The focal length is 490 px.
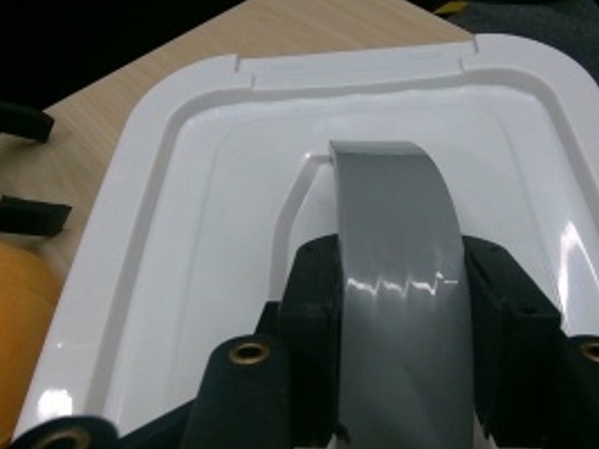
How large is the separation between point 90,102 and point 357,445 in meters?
0.419

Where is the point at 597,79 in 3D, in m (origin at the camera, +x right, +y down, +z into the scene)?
(0.832, -0.406, 1.283)

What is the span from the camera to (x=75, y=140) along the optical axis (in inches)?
15.78

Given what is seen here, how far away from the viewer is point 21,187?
0.378 meters

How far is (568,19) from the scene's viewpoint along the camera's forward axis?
1.447 m

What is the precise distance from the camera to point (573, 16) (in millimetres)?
1450

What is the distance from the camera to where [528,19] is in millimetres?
1468

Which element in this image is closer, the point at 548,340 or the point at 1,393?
the point at 548,340

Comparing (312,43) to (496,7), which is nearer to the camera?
(312,43)

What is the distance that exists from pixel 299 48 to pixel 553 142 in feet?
1.052

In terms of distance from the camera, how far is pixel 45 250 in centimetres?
34.0

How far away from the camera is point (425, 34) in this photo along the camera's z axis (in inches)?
17.04

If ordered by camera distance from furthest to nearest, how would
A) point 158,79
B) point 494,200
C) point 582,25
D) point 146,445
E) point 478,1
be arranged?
point 478,1 → point 582,25 → point 158,79 → point 494,200 → point 146,445

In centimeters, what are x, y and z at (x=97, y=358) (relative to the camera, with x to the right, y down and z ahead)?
(-4.6, 3.1, 11.8)

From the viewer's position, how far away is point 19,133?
1.279ft

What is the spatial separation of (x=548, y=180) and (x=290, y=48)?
0.337 metres
